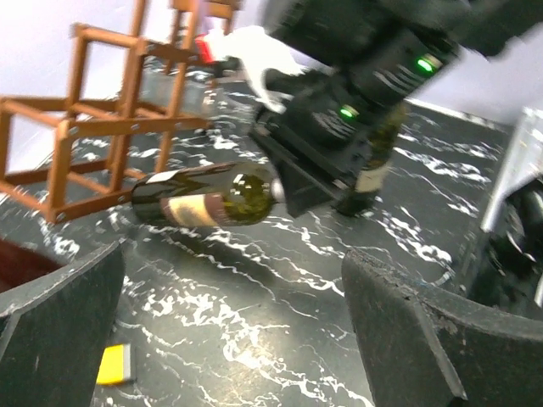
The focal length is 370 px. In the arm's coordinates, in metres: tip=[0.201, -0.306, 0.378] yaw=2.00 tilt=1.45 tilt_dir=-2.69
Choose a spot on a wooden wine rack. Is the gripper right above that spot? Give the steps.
Wooden wine rack: pixel (126, 116)
Where the gripper would land: (265, 379)
Offset right in the image ≈ -0.166 m
Offset up in the image ≈ 0.299 m
Image right, in the arm's axes = (cos(yaw), sin(yaw)) = (cos(2.00), sin(2.00)) = (-0.416, 0.909)
Image up, in the arm's axes = (-sin(yaw), cos(yaw)) = (-0.909, -0.416)
Move = offset right × image right + offset up × image up = -0.166 × (-0.416, 0.909) + 0.299 × (-0.909, -0.416) = (-0.203, -0.275) m
New position = tip + move = (0.201, -0.306) + (-0.203, -0.275) = (-0.002, -0.581) m
Length of the move = √((-0.203)² + (-0.275)²) = 0.342 m
Lined up (within 0.02 m)? 0.342 ≥ 0.02, so no
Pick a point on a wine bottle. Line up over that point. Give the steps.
Wine bottle: pixel (355, 203)
Where the gripper would land: (265, 379)
Offset right in the image ≈ 0.140 m
Offset up in the image ≈ 0.226 m
Image right, in the arm's axes = (cos(yaw), sin(yaw)) = (cos(2.00), sin(2.00)) = (-0.416, 0.909)
Image up, in the arm's axes = (-sin(yaw), cos(yaw)) = (-0.909, -0.416)
Move = offset right × image right + offset up × image up = 0.140 × (-0.416, 0.909) + 0.226 × (-0.909, -0.416) = (-0.264, 0.033) m
New position = tip + move = (0.201, -0.306) + (-0.264, 0.033) = (-0.063, -0.273) m
Length of the move = √((-0.264)² + 0.033²) = 0.266 m
Already lined up (within 0.02 m)? 0.266 ≥ 0.02, so no
